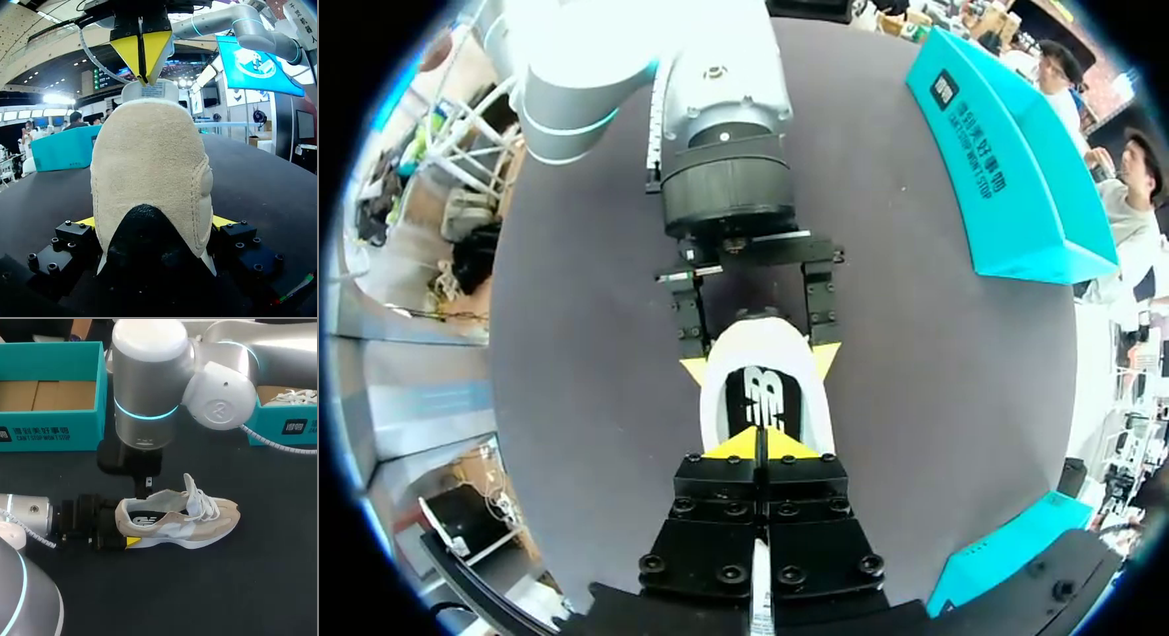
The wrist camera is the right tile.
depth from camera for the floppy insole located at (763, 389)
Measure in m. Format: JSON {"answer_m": 0.209}
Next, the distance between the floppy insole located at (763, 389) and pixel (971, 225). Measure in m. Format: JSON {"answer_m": 0.310}
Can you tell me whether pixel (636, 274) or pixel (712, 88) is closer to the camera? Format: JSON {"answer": "pixel (712, 88)"}
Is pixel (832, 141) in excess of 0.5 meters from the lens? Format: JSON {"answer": false}
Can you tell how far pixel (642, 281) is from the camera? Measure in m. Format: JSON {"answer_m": 0.258}
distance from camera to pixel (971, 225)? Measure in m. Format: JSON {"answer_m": 0.255}
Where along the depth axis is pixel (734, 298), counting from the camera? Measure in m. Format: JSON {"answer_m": 0.258}
